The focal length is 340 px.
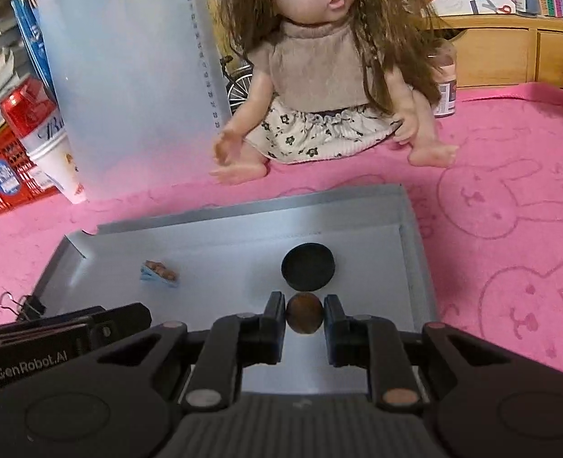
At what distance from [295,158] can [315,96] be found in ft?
0.189

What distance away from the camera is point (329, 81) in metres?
0.264

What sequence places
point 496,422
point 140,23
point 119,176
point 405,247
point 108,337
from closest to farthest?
point 496,422
point 108,337
point 405,247
point 140,23
point 119,176

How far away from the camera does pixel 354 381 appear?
0.157 m

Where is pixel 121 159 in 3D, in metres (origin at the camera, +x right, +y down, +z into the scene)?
(-0.184, -0.078, 0.352)

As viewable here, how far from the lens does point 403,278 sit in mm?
188

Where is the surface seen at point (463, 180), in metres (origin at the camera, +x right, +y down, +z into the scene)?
(0.139, -0.037, 0.231)

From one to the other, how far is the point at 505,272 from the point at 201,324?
0.192 metres

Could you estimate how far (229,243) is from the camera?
244 millimetres

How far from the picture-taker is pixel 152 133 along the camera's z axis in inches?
13.09

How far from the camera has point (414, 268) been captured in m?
0.174

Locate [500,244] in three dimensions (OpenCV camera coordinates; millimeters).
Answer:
(140, 11, 184)

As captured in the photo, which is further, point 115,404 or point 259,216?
point 259,216

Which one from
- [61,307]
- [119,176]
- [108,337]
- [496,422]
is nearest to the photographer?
[496,422]

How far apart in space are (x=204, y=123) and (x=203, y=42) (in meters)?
0.080

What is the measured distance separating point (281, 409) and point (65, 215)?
442 millimetres

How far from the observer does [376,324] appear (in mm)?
90

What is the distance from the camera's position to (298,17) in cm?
22.3

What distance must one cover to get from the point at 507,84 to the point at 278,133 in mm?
267

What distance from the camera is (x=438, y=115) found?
0.292m

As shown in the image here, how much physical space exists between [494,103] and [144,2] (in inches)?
14.96

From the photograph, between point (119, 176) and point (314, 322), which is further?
point (119, 176)

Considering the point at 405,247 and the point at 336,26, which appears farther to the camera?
the point at 336,26
